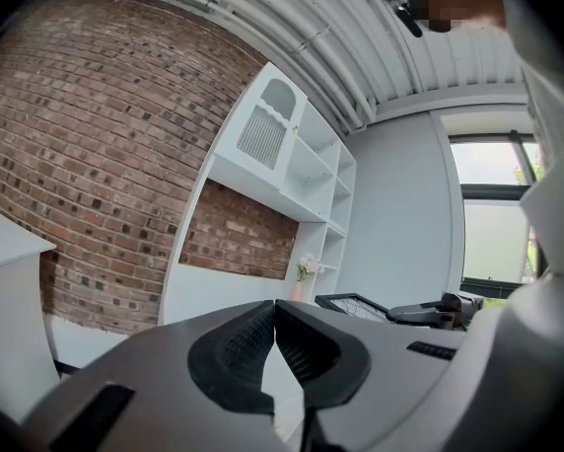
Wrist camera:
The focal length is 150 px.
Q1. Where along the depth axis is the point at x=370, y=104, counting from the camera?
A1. 1316 mm.

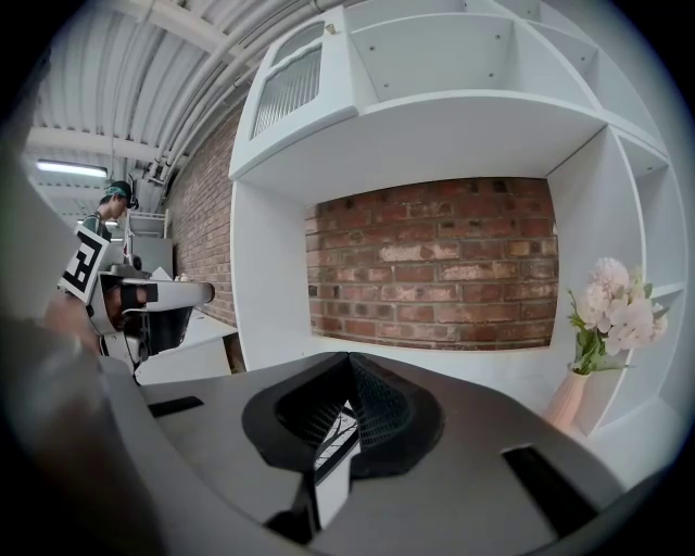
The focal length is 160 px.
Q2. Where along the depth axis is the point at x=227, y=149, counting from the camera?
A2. 887 mm.

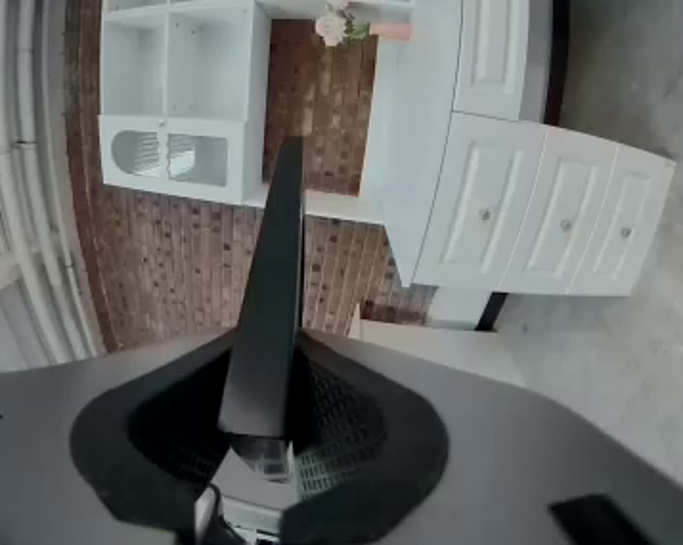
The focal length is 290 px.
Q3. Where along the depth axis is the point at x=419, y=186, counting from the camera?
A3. 685 mm.

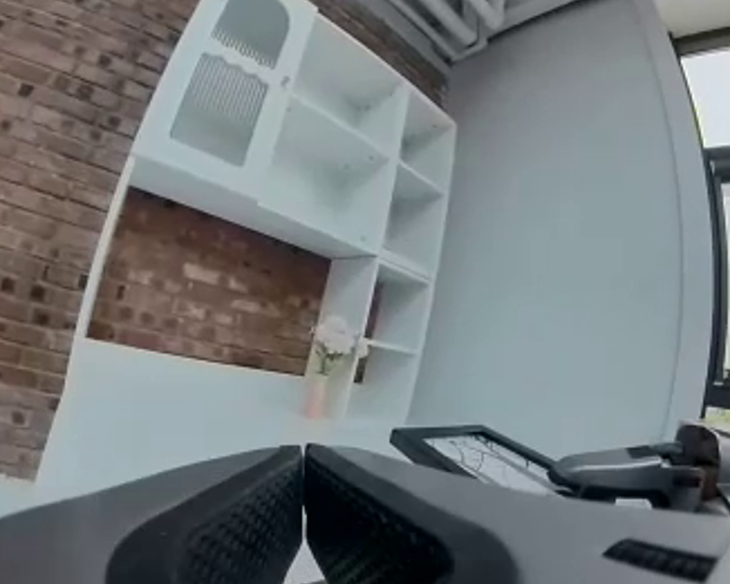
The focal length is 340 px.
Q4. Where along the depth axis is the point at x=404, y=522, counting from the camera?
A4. 69 mm.

